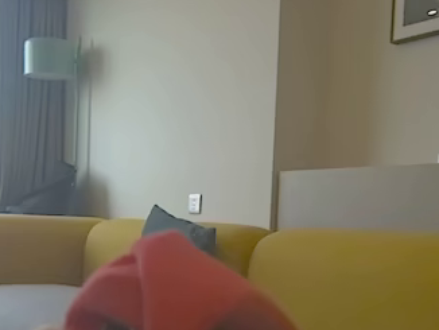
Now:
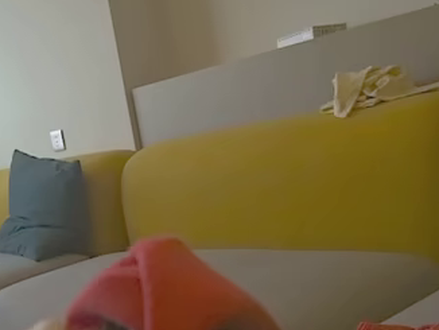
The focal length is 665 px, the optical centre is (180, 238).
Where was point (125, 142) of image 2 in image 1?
[261, 220]
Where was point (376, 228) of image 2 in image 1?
out of view
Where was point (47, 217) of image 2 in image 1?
hidden
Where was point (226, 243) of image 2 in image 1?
out of view
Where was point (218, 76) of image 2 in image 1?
[370, 177]
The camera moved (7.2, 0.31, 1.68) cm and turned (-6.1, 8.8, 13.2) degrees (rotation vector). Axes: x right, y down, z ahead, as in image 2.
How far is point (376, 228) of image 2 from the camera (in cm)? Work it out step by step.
Match in image 1: out of view, so can't triangulate
Estimated depth: about 144.2 cm
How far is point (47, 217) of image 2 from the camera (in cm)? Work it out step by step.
Match in image 1: hidden, so can't triangulate
Estimated depth: about 215.2 cm
